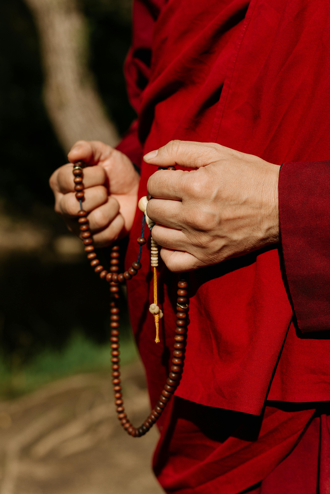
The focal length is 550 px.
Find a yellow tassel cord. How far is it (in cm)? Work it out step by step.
Pixel: (155, 302)
Opposite edges: (154, 267), (157, 342)
Size in pixels = √((157 − 154)² + (342 − 267)²) = 75 px
Physical size ≈ 5.7 cm
Depth = focal length × physical size / size in pixels = 550 × 5.7 / 75 = 41.8 cm
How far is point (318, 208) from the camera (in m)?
0.347
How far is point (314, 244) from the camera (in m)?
0.354
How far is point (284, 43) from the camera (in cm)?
37.8
